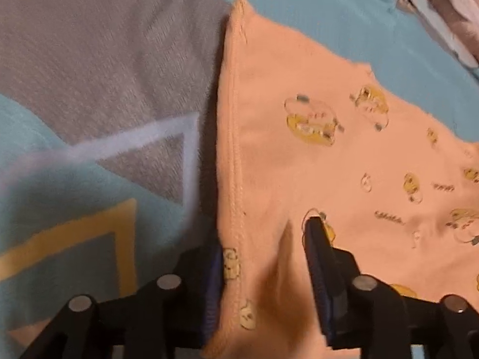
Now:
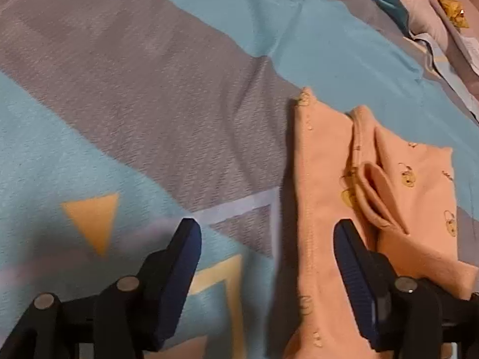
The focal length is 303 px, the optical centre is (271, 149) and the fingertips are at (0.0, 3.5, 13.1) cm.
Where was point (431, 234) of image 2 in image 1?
[404, 171]
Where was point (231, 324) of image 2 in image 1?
[120, 287]
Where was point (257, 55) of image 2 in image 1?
out of view
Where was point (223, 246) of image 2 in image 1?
[113, 187]
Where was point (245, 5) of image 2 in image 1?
out of view
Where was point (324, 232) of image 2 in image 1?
[255, 162]
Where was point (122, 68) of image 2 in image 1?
out of view
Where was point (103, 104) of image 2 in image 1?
out of view
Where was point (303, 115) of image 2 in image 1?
[235, 26]
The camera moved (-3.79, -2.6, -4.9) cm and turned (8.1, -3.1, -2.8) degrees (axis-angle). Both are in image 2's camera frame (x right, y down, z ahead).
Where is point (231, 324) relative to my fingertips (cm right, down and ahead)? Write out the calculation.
Same point in image 1: (120, 287)
Lens distortion: too large to triangulate
Estimated depth ≈ 14.9 cm
Right of the camera ≈ -2.2 cm
Down from the camera ≈ 9.8 cm
Offset = (right, down, depth) - fingertips = (-2.2, 9.8, 14.9) - (0.0, 3.5, 13.1) = (-2.2, 6.3, 1.8) cm
Between the fingers? no
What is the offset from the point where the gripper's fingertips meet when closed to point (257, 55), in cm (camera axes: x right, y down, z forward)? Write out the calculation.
Same point in image 1: out of view, so can't triangulate
Estimated depth ≈ 27.5 cm
Right of the camera ≈ -1.3 cm
Down from the camera ≈ -8.9 cm
Offset = (right, down, depth) - fingertips = (-1.3, -8.9, 27.5) - (0.0, 3.5, 13.1) = (-1.3, -12.4, 14.4) cm
Between the fingers? no
